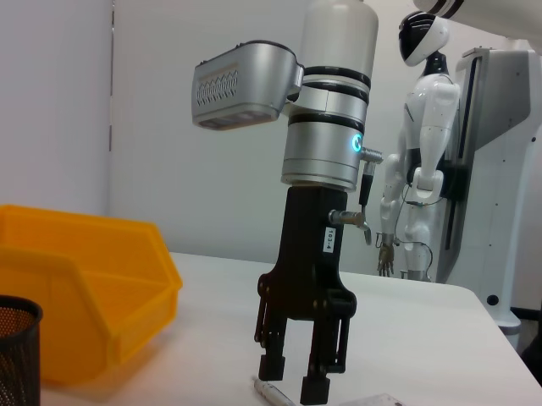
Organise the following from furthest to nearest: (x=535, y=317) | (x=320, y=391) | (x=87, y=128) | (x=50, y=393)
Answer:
(x=535, y=317) > (x=87, y=128) > (x=50, y=393) > (x=320, y=391)

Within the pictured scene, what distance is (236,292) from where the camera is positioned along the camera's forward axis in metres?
0.70

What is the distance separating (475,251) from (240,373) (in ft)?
5.55

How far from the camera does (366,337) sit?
0.59 m

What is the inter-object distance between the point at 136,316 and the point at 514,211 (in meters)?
1.78

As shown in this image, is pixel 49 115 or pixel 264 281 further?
pixel 49 115

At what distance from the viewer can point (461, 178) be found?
1.93m

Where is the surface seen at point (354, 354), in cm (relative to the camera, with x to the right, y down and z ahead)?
(9.3, 15.7, 54.2)

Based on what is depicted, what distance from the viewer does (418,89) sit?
1949 millimetres

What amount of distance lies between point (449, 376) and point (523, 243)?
7.959ft

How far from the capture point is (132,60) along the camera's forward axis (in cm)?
87.1

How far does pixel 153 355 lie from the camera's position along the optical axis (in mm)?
508

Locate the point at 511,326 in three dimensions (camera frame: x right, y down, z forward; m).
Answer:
(0.914, 0.451, 1.936)

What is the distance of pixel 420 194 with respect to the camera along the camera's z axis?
1.83 metres

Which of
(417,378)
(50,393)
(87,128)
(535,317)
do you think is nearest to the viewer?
(50,393)

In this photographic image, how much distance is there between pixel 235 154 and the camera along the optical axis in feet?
2.85

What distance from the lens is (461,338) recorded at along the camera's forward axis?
0.60 meters

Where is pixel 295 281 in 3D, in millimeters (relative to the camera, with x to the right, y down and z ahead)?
(21, 52, 352)

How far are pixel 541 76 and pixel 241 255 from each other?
57.05 inches

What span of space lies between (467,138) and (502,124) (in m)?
0.12

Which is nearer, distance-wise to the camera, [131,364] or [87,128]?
[131,364]

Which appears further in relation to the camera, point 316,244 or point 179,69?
point 179,69

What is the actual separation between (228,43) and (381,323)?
502mm
